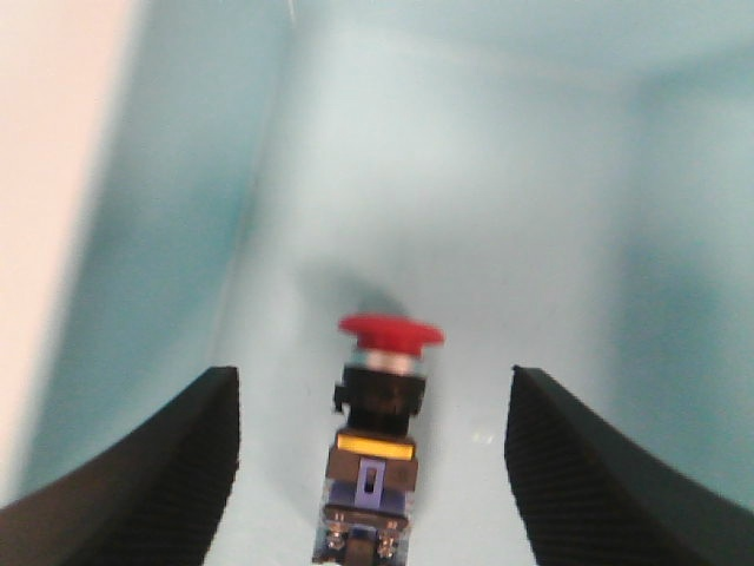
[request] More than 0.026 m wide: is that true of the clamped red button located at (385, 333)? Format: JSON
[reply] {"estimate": false}
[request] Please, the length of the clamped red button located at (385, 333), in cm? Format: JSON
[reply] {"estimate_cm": 4.0}
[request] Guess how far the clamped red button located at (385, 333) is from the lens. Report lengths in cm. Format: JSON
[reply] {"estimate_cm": 20.6}
